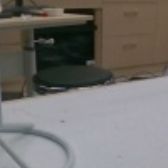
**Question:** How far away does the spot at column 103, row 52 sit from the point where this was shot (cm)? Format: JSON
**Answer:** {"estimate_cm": 310}

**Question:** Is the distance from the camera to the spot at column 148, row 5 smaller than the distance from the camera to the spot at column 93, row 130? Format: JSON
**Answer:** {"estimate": false}

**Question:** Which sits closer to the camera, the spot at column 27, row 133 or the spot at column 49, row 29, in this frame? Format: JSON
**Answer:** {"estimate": "spot at column 27, row 133"}

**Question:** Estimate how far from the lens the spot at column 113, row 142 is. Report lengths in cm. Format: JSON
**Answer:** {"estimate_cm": 34}

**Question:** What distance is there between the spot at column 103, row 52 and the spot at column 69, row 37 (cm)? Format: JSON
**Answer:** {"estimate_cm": 32}

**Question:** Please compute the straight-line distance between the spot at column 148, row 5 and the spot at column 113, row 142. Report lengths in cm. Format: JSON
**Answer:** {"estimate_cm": 297}

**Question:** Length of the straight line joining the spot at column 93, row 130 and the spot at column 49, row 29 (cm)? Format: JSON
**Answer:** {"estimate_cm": 255}

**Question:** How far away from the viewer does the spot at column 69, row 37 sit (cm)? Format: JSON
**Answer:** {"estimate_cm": 299}

